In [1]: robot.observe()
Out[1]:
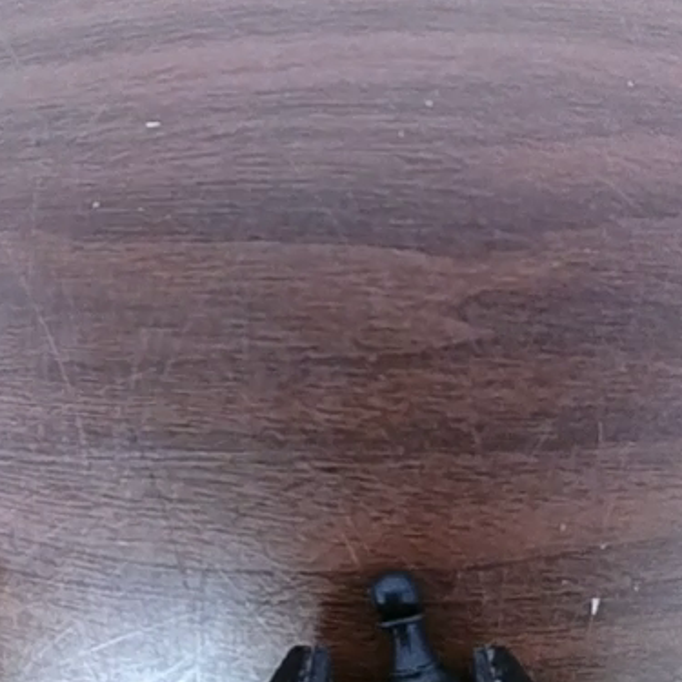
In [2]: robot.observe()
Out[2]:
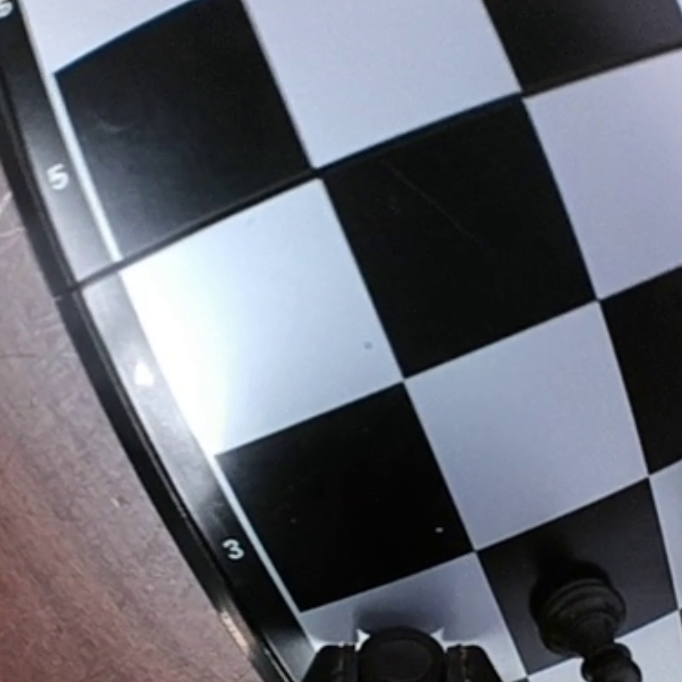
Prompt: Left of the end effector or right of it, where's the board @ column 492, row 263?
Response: Right

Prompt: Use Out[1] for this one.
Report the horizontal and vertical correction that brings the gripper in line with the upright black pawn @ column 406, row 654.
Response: 0.1 centimeters to the right and 0.3 centimeters up

